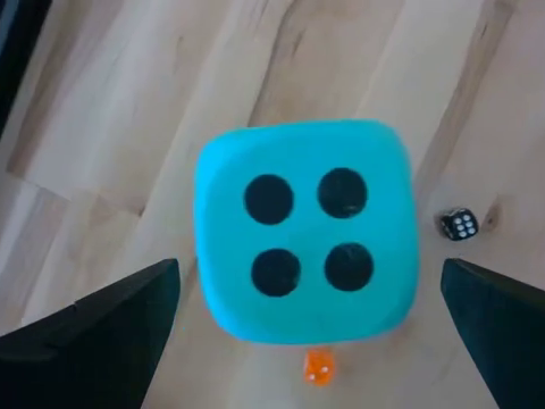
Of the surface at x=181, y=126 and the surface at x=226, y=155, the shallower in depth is the surface at x=226, y=155.
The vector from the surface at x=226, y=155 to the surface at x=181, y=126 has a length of 9.1 cm.
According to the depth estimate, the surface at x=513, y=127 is 19.4 cm from the camera.
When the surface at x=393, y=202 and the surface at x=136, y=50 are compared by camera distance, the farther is the surface at x=136, y=50.
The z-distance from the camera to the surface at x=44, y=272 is 22.0 cm.
